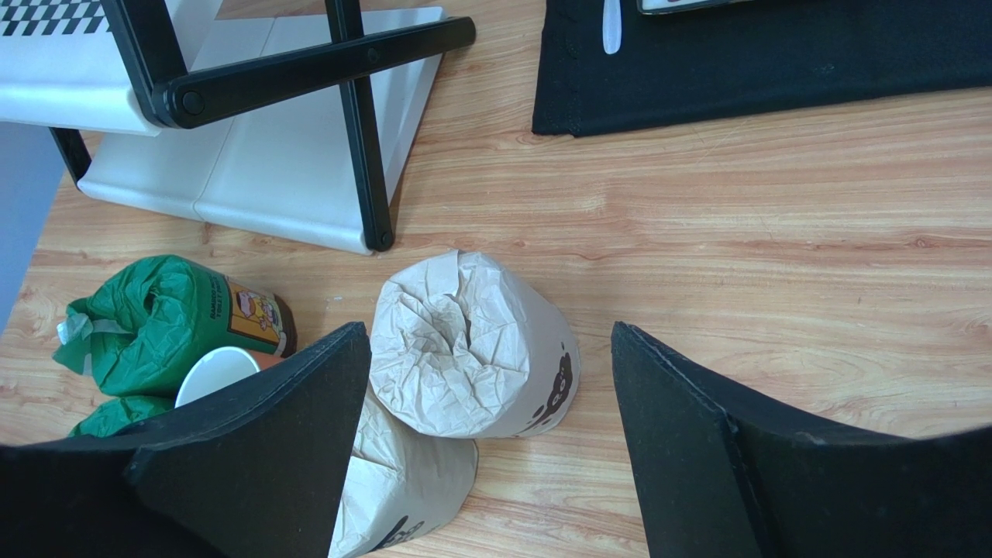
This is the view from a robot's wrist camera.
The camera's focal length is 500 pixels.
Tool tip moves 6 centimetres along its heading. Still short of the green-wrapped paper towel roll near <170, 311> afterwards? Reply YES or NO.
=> YES.
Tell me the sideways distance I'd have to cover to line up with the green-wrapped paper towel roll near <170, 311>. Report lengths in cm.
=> 23 left
